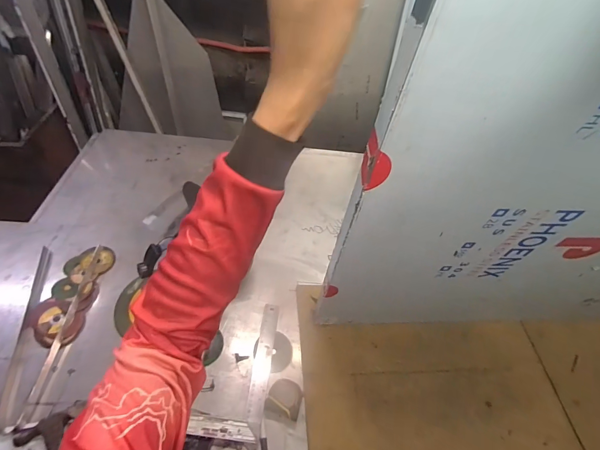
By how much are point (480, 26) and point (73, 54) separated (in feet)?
5.070

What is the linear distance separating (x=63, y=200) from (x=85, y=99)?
2.136 ft

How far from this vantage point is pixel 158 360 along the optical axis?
0.274 meters

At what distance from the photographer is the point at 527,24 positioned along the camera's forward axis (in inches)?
9.77

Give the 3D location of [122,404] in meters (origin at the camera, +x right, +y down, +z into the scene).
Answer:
(-0.135, 0.136, 0.245)

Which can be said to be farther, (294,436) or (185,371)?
(294,436)

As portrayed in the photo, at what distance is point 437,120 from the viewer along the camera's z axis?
31.3cm

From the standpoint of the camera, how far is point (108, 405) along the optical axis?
0.801ft

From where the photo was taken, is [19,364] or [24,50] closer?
[19,364]

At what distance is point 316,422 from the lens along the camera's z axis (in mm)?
689

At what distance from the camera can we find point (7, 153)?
141.5cm

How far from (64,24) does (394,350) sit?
5.229 feet

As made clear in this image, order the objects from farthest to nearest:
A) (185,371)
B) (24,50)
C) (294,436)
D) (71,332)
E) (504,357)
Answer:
(24,50) > (504,357) > (71,332) > (294,436) > (185,371)

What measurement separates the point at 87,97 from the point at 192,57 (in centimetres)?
48.9

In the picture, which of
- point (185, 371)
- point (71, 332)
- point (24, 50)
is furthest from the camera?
point (24, 50)

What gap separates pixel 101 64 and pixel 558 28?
1.768 metres

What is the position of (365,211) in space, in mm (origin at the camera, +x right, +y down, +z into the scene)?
(87, -18, 428)

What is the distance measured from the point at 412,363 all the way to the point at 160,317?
2.233 feet

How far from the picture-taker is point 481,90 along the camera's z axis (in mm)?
290

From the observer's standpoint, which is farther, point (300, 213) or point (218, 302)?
point (300, 213)

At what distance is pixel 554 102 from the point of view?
30.4cm

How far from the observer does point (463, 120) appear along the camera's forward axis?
31.4 centimetres

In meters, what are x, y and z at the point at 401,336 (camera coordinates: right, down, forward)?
(0.254, 0.280, 0.812)
